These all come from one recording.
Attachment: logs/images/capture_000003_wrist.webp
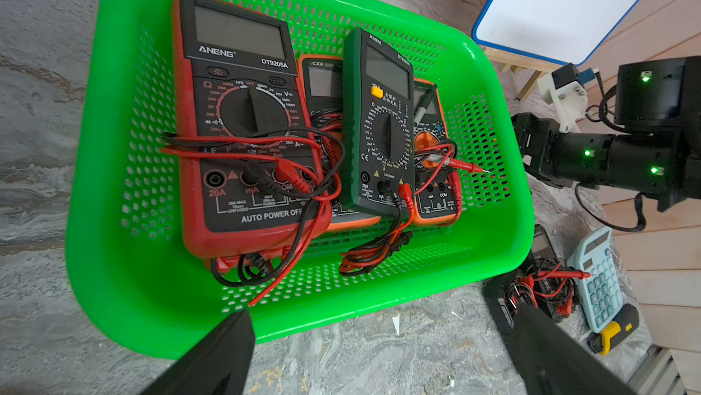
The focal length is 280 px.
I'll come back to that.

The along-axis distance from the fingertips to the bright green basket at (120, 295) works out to 3cm.
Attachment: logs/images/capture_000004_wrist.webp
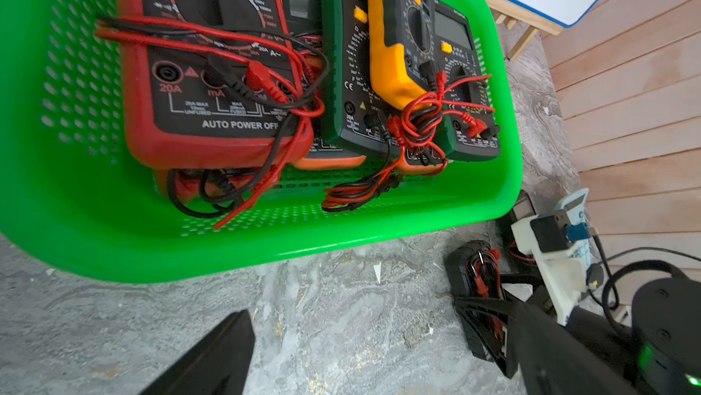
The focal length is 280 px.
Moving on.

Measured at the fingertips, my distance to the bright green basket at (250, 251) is 8cm.
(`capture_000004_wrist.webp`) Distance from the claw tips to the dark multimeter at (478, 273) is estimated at 27cm.
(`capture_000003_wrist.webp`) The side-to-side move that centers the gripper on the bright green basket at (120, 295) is 13cm to the left.
